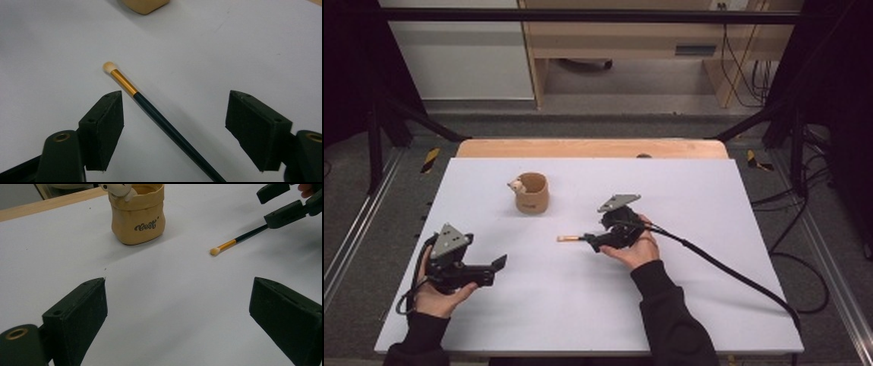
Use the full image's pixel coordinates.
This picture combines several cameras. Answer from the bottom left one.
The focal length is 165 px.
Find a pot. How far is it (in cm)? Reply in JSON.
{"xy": [137, 216], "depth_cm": 22.3}
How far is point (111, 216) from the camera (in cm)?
31.4
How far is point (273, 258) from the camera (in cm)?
24.5
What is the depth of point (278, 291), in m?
0.074
